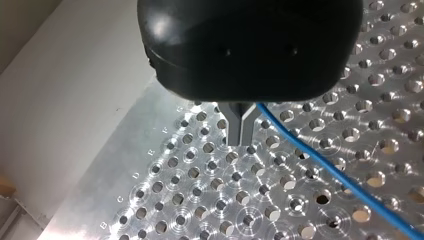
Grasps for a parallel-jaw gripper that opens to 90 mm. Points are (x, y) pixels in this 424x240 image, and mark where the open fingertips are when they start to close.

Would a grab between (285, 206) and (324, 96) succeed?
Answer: No

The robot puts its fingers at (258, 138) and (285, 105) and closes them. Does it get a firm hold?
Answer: Yes

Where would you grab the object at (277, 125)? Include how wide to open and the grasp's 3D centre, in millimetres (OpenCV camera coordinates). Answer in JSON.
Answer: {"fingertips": [[261, 117], [362, 186]], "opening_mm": 71, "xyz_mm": [52, 10, 173]}

